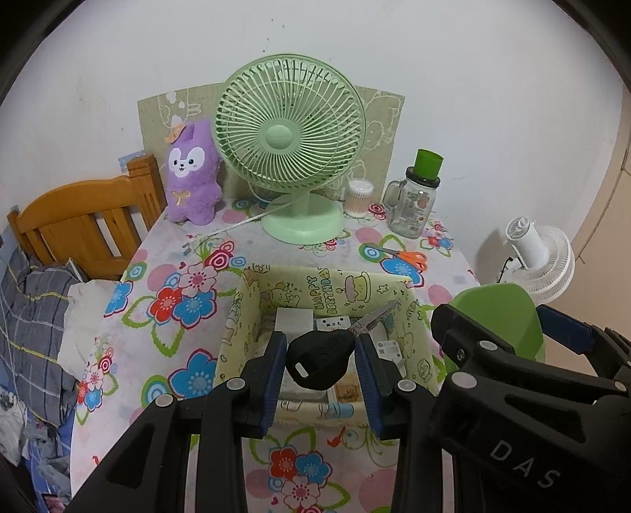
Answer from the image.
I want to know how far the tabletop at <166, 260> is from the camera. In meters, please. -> 0.39 m.
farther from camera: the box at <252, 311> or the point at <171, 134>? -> The point at <171, 134>.
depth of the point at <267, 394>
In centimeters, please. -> 8 cm.
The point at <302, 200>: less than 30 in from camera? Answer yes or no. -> Yes.
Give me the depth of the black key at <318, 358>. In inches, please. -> 5 in.
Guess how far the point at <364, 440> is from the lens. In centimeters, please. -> 23 cm.
